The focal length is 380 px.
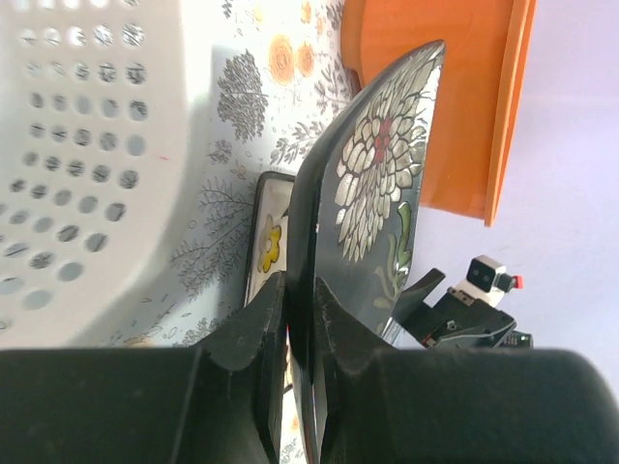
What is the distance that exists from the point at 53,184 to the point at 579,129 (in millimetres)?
798

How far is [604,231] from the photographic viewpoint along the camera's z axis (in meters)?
0.691

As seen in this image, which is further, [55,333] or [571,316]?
[571,316]

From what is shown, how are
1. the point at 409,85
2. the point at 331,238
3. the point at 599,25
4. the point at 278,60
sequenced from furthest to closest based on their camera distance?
the point at 599,25
the point at 278,60
the point at 409,85
the point at 331,238

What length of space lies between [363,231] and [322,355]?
0.116 metres

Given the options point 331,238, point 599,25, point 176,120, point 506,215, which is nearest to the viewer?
point 176,120

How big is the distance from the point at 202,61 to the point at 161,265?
0.067m

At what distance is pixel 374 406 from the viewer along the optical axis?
40mm

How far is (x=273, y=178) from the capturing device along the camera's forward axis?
0.296m

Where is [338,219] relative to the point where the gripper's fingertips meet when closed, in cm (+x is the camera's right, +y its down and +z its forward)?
(1.6, -2.4, 0.6)

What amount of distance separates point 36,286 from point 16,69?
88mm

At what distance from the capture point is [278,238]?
33.5 cm

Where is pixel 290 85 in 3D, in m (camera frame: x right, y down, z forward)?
(-0.010, -0.130, 0.327)

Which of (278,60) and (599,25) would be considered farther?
(599,25)

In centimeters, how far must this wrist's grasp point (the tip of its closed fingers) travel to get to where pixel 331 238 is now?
2.2

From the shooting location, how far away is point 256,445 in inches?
2.75

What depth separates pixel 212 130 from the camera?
0.254 m

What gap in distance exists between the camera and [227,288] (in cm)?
30.1

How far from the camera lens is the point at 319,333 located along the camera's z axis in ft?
0.292

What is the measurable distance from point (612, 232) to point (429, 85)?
0.699 m

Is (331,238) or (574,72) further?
(574,72)

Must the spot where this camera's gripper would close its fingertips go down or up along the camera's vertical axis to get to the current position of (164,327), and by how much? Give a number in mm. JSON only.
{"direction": "down", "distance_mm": 42}

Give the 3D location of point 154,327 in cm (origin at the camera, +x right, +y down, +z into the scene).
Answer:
(-9.4, 5.8, 24.0)

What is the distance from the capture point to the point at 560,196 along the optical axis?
0.708 metres

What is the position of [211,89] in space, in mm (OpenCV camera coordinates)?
(-59, -95, 246)

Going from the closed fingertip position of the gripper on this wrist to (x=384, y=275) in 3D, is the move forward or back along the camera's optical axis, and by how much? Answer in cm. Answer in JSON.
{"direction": "forward", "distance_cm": 7.8}

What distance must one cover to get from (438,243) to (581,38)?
44.3 cm
